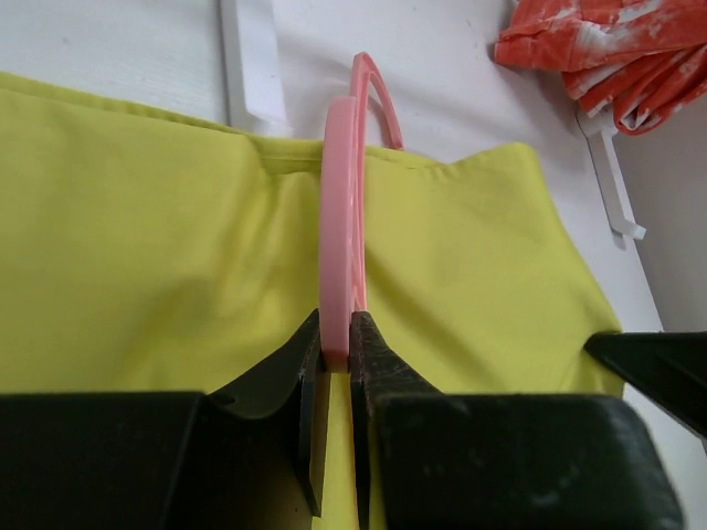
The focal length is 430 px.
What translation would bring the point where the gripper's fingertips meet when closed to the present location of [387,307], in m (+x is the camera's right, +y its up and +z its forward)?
(0.023, -0.004, 0.089)

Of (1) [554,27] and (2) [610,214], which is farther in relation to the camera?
(2) [610,214]

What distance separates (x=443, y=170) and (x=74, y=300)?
222mm

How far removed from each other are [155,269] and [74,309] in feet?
0.110

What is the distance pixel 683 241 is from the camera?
0.586 metres

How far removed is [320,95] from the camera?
0.324 meters

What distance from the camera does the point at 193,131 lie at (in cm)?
22.1

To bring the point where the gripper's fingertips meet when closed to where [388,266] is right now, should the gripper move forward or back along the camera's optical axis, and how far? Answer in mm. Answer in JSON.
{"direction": "forward", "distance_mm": 89}

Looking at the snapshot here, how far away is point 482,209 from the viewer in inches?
11.00

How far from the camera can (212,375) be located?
0.637ft

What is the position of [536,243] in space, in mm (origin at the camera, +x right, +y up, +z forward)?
(116, 18, 278)

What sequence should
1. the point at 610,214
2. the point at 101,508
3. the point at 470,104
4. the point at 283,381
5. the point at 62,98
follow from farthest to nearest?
the point at 610,214 > the point at 470,104 > the point at 62,98 > the point at 283,381 > the point at 101,508

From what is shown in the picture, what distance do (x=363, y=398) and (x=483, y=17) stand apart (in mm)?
594

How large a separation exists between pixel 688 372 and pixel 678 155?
488mm

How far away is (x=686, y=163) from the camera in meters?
0.591

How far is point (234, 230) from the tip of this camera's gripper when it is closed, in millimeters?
90

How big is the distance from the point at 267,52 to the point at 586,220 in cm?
41.7

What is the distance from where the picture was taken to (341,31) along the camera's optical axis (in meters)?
0.363

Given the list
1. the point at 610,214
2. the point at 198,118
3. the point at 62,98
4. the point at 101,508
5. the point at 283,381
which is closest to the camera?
the point at 101,508

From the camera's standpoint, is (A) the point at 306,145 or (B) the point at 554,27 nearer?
(A) the point at 306,145

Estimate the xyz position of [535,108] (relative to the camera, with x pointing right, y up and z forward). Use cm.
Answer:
(22.2, 20.2, 53.4)

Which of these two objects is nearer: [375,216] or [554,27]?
[375,216]

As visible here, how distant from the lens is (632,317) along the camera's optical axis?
0.506m

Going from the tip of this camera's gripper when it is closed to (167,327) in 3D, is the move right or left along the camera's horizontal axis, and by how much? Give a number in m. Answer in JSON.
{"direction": "left", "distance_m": 0.077}

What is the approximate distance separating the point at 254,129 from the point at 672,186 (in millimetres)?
614

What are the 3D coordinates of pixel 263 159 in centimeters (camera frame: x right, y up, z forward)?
(-5.1, 6.1, 23.5)

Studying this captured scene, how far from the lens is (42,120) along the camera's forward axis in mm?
180
